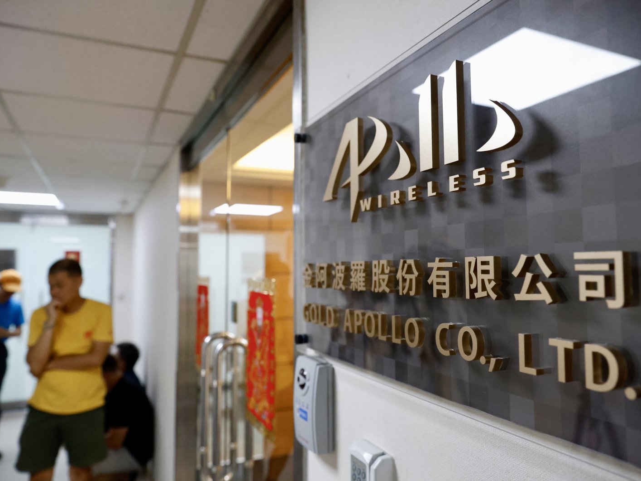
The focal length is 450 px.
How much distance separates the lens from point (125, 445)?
13.6ft

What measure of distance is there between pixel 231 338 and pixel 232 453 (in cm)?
52

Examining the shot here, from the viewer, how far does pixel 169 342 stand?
356cm

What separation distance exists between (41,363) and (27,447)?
2.04ft

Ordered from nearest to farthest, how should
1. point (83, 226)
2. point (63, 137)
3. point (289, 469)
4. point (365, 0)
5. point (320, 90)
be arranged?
point (365, 0), point (320, 90), point (289, 469), point (63, 137), point (83, 226)

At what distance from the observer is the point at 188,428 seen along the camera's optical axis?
312 cm

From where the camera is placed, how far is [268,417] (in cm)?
158

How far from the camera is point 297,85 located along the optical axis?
1283 millimetres

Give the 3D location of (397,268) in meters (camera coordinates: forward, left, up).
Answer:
(0.79, -0.14, -0.05)

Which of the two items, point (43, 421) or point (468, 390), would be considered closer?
point (468, 390)

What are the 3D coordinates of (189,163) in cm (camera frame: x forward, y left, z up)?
(318, 94, 56)

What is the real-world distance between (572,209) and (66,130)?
3190 millimetres

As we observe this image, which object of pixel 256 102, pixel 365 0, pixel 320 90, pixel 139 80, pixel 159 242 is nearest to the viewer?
pixel 365 0

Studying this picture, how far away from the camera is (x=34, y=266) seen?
6782 mm

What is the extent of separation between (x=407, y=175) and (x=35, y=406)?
135 inches

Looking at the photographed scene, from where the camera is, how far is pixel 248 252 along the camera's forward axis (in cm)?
184

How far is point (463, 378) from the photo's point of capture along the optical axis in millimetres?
643

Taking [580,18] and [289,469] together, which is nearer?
[580,18]

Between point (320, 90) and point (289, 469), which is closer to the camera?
point (320, 90)

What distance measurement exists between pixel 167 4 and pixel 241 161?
678 mm

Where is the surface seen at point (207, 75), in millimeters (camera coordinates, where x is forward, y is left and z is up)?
(2090, 534, 777)

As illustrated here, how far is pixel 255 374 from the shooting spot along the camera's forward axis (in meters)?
1.74

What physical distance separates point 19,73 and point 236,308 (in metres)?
1.48
